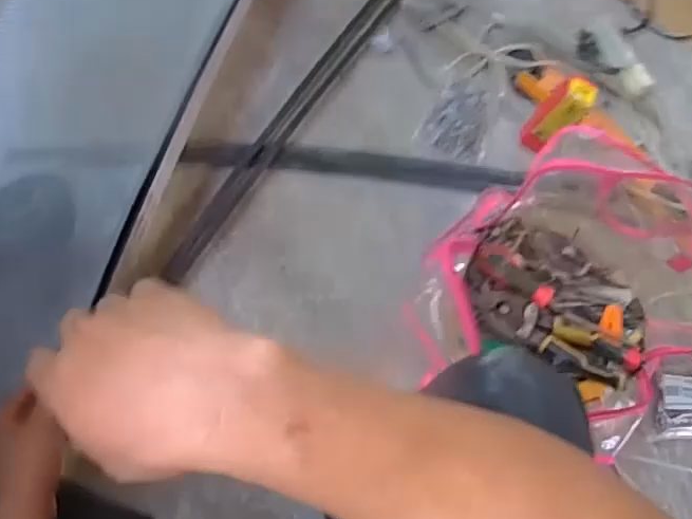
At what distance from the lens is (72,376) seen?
263 millimetres

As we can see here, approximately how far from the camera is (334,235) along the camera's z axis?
31.95 inches

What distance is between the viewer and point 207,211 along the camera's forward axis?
0.80m

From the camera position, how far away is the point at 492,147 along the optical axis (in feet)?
2.87

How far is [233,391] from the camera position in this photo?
24.1cm

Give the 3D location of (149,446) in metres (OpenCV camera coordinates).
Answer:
(-0.079, 0.074, 0.244)

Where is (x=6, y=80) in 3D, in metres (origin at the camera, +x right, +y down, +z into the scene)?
(-0.484, -0.285, 0.843)

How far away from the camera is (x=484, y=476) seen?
0.25 metres

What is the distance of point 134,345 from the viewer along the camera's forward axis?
10.09 inches

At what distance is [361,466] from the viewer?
0.805 ft

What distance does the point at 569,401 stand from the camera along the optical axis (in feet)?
1.20

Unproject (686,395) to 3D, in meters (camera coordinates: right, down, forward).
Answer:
(0.465, 0.158, 0.775)
